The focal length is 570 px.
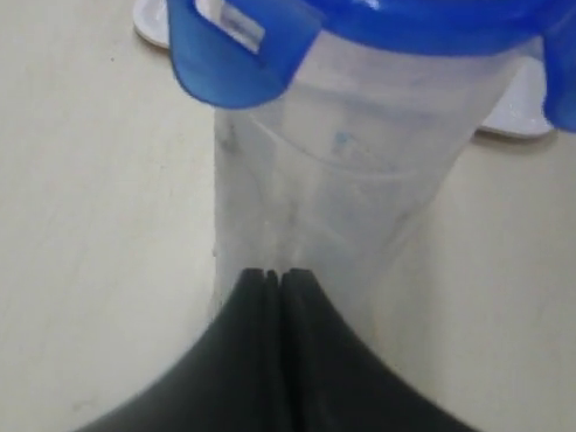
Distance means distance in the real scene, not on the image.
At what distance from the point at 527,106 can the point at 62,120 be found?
0.265 m

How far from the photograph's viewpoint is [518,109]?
1.114ft

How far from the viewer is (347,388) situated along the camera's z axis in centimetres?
7.4

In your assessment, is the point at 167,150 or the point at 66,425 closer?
the point at 66,425

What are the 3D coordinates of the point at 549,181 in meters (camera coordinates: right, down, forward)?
(0.141, -0.019, 0.313)

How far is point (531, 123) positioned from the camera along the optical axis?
13.08 inches

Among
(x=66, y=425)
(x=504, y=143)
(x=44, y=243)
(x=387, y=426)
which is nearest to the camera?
(x=387, y=426)

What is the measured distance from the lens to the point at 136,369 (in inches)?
9.13

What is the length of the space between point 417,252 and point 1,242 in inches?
7.49

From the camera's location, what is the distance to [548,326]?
10.36 inches

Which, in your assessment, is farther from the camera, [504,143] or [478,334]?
[504,143]

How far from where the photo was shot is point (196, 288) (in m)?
0.254

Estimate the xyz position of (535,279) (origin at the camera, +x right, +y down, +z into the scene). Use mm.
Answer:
(117, 30, 276)

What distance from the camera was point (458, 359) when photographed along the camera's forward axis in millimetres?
249

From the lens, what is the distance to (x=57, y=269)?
0.253 m

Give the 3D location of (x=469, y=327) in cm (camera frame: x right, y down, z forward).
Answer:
(8.0, 4.9, 25.8)

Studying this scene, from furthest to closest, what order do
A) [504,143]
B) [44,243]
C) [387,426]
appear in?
1. [504,143]
2. [44,243]
3. [387,426]

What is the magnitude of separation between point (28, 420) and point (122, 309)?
52 millimetres

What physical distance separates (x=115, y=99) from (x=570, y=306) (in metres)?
0.252

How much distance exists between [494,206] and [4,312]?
235 mm

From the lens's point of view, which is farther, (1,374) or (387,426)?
(1,374)

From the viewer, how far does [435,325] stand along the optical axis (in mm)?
257

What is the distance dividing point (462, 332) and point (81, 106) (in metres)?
0.223
